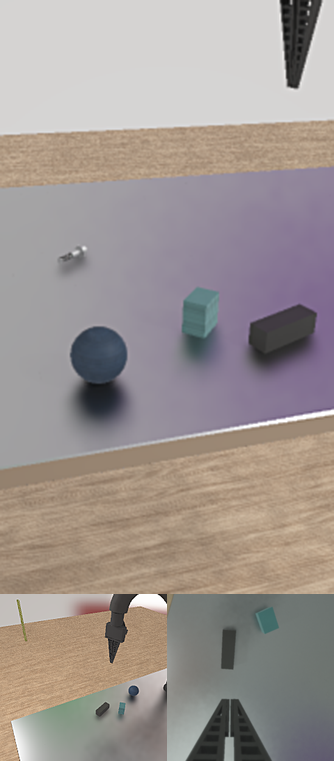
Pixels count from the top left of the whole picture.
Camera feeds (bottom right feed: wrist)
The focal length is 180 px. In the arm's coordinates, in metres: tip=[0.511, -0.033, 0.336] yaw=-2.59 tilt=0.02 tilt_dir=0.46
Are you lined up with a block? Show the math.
Block: at (228, 648)
Where the gripper would land: (233, 643)
Gap right in the image ≈ -0.014 m
Gap up in the image ≈ -0.014 m
Image right, in the arm's axes = (cos(yaw), sin(yaw)) = (cos(-2.59), sin(-2.59)) = (-0.852, -0.524)
Image up, in the arm's axes = (-sin(yaw), cos(yaw)) = (0.524, -0.852)
Move = gap right * image right + gap up * image up = -0.014 * (-0.852, -0.524) + (-0.014) * (0.524, -0.852) = (0.005, 0.019) m
Goal = tip + move = (0.511, -0.033) + (0.005, 0.019) = (0.516, -0.014) m
Distance to move = sqrt(0.005^2 + 0.019^2) = 0.01965 m
Lined up (within 0.02 m)? 0.01965 < 0.02, so yes
